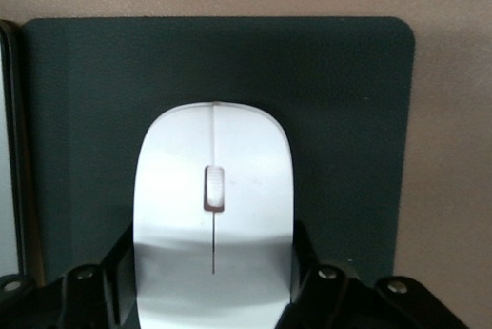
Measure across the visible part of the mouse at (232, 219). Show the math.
True size ≈ 5.6 cm
Edges: (133, 219), (293, 219)
Apparent size = 293 − 133 = 160 px
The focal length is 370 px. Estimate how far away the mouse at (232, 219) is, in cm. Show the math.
Depth = focal length × true size / apparent size = 370 × 5.6 / 160 = 12.9 cm
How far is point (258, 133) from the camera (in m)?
0.132
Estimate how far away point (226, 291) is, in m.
0.129
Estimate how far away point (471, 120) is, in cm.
15.4
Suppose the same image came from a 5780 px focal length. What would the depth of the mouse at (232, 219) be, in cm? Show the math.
Depth = focal length × true size / apparent size = 5780 × 5.6 / 160 = 202.3 cm
